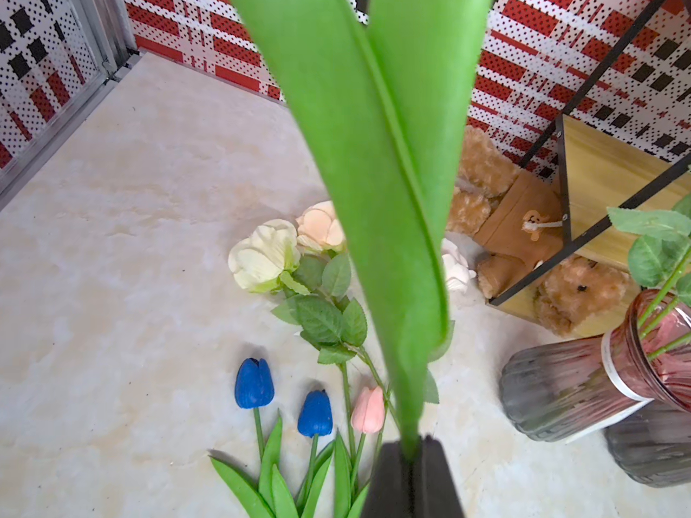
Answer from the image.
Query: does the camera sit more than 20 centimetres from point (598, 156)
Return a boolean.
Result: True
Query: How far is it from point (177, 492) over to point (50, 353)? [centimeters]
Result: 17 centimetres
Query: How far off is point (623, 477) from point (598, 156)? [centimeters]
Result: 39 centimetres
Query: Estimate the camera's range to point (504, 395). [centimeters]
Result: 42 centimetres
